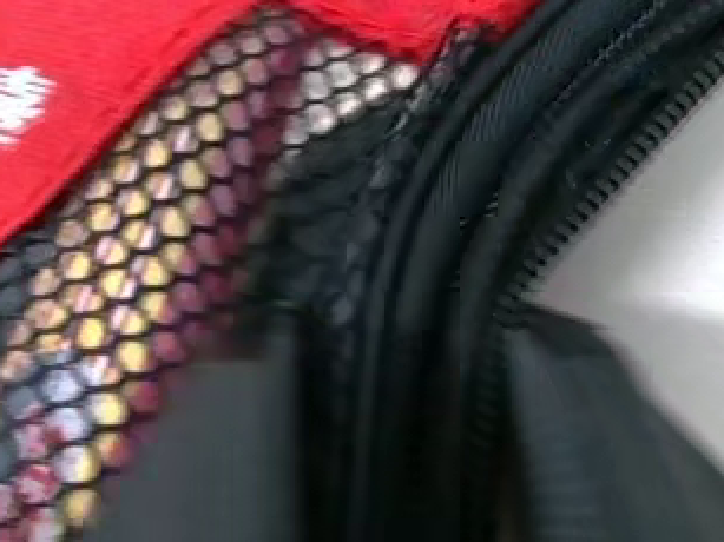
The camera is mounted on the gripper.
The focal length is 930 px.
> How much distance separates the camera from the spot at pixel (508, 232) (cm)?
Its depth is about 9.0 cm.
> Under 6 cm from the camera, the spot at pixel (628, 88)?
no
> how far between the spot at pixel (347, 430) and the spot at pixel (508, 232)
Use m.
I'd say 0.025 m.
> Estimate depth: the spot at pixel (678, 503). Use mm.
Approximately 67 mm.
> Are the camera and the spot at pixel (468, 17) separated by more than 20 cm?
no
